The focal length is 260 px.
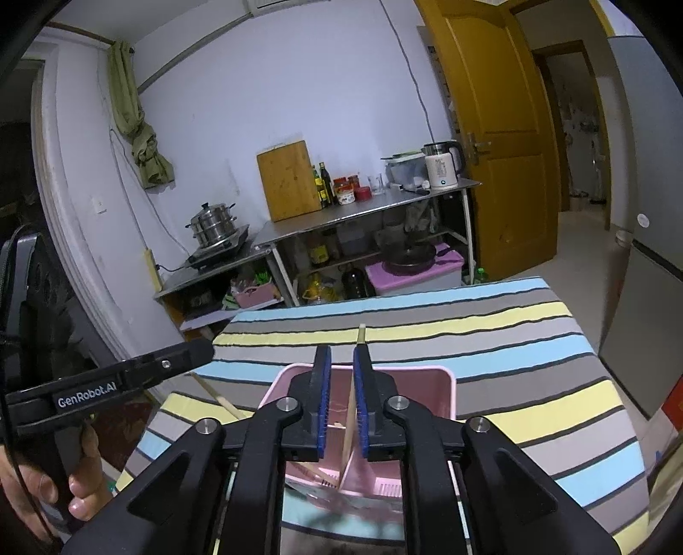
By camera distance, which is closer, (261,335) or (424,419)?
(424,419)

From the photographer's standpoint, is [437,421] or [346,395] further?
[346,395]

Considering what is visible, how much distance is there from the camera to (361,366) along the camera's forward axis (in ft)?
0.320

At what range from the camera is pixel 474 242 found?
1431 millimetres

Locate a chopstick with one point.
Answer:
[352,401]

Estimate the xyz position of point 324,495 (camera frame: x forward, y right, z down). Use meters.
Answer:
(0.171, -0.013, 0.177)

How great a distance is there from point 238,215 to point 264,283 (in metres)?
0.573

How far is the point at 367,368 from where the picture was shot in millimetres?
96

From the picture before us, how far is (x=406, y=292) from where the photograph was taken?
4.419 feet

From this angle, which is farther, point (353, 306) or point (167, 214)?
point (167, 214)

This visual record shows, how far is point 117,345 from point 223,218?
2.871 feet

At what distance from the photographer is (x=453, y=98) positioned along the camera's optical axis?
3.400ft

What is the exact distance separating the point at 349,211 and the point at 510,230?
1045 millimetres

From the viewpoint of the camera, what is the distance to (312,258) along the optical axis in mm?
1542

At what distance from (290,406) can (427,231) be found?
1.587 metres

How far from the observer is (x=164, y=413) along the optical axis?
0.372 meters

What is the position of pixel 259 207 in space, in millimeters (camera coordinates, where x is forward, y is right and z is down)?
(1526, -500, -488)

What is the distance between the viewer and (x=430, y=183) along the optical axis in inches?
47.28
